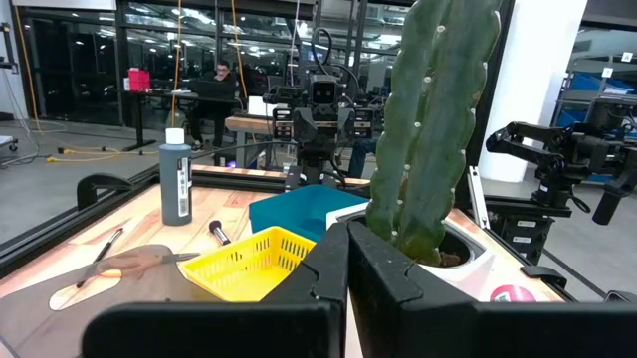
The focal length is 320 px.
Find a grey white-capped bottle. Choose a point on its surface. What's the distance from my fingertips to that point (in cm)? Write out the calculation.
Where the fingertips would meet: at (350, 238), depth ≈ 11.0 cm
Grey white-capped bottle: at (175, 162), depth ≈ 53.3 cm
Ahead = object depth - fingertip depth = 53.3 - 11.0 = 42.3 cm
Right of the fingertips ≈ -25.0 cm
Down from the fingertips ≈ -5.2 cm
Total distance = sqrt(ahead^2 + right^2 + down^2) = sqrt(42.3^2 + (-25.0)^2 + (-5.2)^2) = 49.4 cm
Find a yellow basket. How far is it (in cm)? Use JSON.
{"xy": [240, 271], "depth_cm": 41.1}
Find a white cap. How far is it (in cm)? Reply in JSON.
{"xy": [173, 132], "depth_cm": 53.5}
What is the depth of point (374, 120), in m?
0.590
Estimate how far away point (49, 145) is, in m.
4.179
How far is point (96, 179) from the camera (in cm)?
62.5
